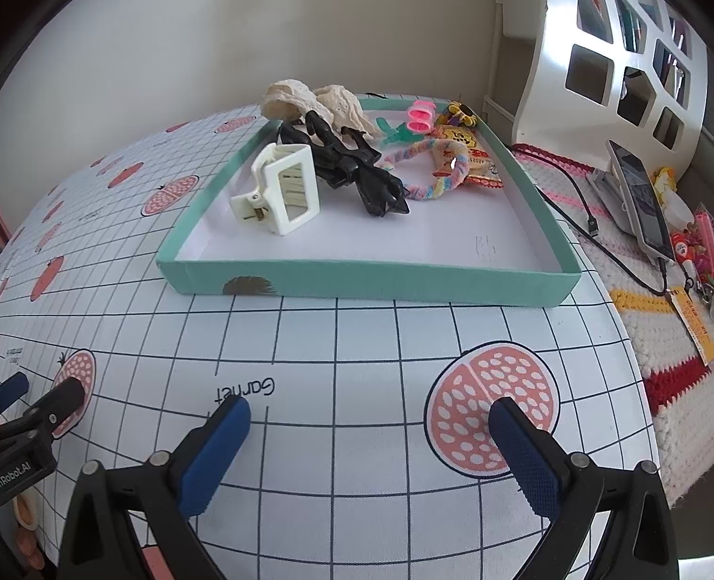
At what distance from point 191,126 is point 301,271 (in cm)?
52.8

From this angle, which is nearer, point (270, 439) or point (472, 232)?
point (270, 439)

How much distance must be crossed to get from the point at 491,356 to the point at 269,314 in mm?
114

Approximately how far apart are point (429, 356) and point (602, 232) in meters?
0.245

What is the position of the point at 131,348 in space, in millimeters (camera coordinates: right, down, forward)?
(-138, 32, 133)

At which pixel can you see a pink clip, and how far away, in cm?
(420,117), 22.1 cm

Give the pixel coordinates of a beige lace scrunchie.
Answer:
(310, 100)

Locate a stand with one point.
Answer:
[609,200]

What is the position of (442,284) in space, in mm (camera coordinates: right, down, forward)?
(40, -3, 132)

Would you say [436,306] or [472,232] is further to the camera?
[472,232]

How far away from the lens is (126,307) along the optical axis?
153 millimetres

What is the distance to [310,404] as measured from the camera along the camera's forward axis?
0.115 metres

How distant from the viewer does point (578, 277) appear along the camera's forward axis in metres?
0.116

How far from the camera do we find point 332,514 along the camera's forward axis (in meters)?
0.085

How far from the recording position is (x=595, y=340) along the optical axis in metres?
0.126

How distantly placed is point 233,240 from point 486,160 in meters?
0.201

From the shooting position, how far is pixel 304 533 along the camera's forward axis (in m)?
0.080

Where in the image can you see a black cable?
(591, 218)

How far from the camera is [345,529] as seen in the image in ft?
0.267

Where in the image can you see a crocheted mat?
(662, 330)

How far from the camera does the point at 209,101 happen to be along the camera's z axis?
0.499 meters

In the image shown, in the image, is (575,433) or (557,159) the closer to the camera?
(575,433)

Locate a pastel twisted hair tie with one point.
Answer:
[437, 171]
